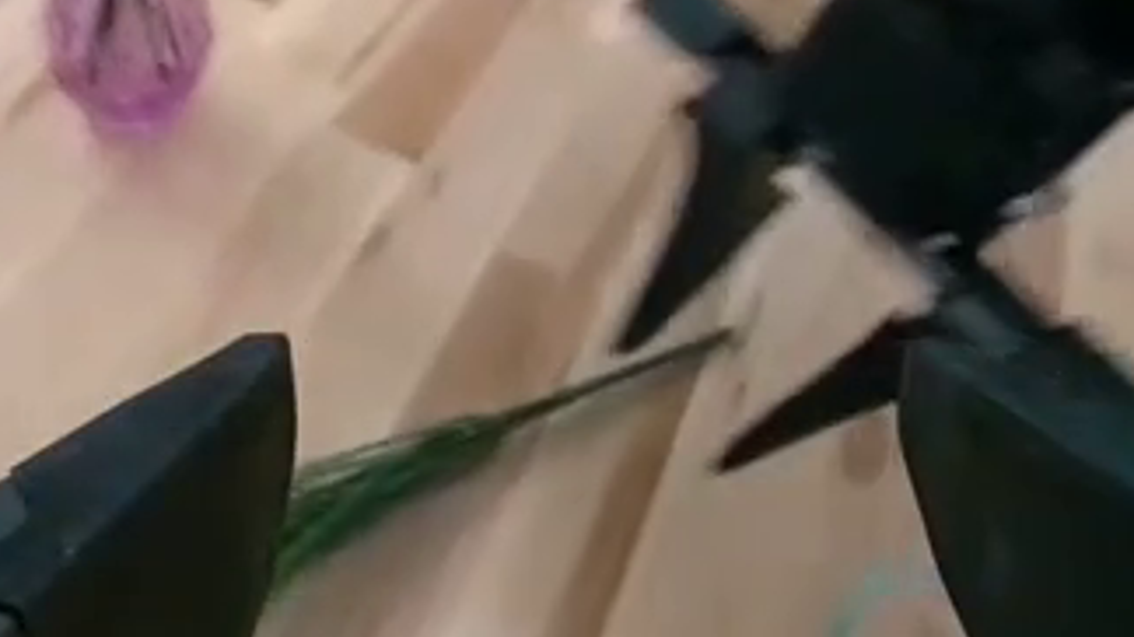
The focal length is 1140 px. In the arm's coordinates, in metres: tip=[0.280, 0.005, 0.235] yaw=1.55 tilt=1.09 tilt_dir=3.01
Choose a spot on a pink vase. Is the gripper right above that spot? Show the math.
Pink vase: pixel (131, 12)
Going straight down, the gripper lands: below the picture
Error right in the picture: about -0.105 m
Error up in the picture: about 0.245 m
Picture right, in the arm's axes = (cos(yaw), sin(yaw)) = (cos(1.55), sin(1.55)) = (0.021, 1.000)
Picture up, in the arm's axes = (-sin(yaw), cos(yaw)) = (-1.000, 0.021)
Move = error right * picture right + error up * picture up = -0.105 * (0.021, 1.000) + 0.245 * (-1.000, 0.021) = (-0.247, -0.100) m
Target = tip + move = (0.280, 0.005) + (-0.247, -0.100) = (0.033, -0.095) m
Distance to move = sqrt((-0.247)^2 + (-0.100)^2) = 0.266 m
Lined up (within 0.02 m)? 0.266 >= 0.02, so no
